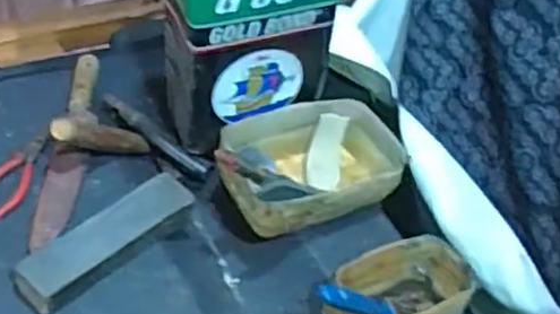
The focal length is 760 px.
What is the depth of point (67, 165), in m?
0.848
